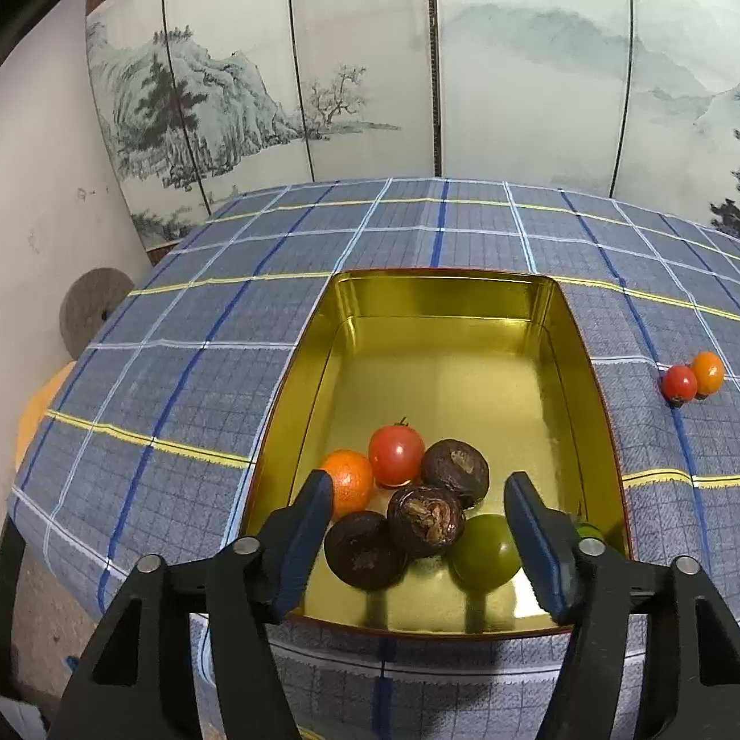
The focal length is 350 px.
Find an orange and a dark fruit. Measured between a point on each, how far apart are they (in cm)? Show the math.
Orange: at (347, 468), depth: about 16.6 cm
Dark fruit: at (455, 466), depth: about 17.2 cm
Difference in the image plane: about 5.3 cm
Depth difference = 17.2 - 16.6 = 0.6 cm
Total distance = sqrt(difference in the image plane^2 + depth difference^2) = sqrt(5.3^2 + 0.6^2) = 5.3 cm
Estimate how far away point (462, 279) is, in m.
0.258
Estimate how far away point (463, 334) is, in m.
0.275
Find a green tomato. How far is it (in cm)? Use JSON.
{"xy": [483, 553], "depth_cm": 14.1}
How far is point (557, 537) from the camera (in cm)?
7.8
